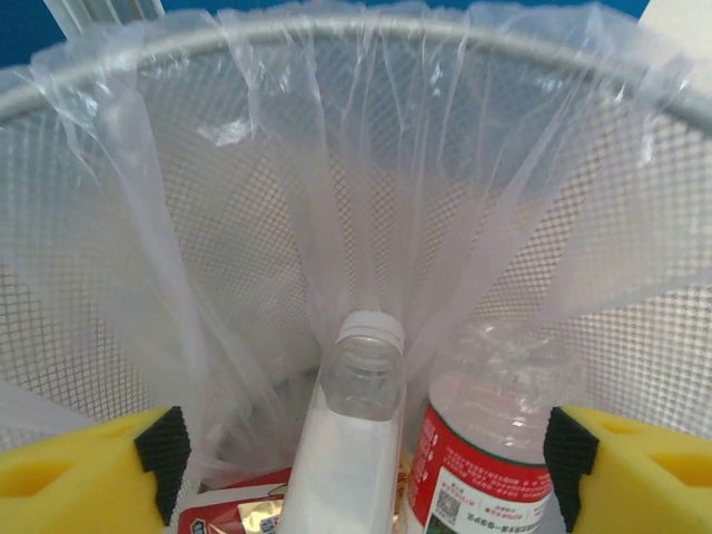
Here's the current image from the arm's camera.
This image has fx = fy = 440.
i need the depth for point <249, 46>
In cm, please. Answer: 12.9cm
i need the depth for point <41, 284>
In cm, please. Answer: 13.4cm
i need the depth for point <411, 156>
In cm, please. Answer: 15.7cm
i need the depth for point <251, 77>
In cm, please. Answer: 13.5cm
i need the depth for point <313, 161>
In cm, please. Answer: 16.1cm
i need the depth for point <644, 126>
In cm, please. Answer: 11.9cm
How far is point <171, 219> from where the picture was taken in cm? Answer: 15.8cm
Point <313, 161> and point <249, 46>: distance in cm? Answer: 4.4cm
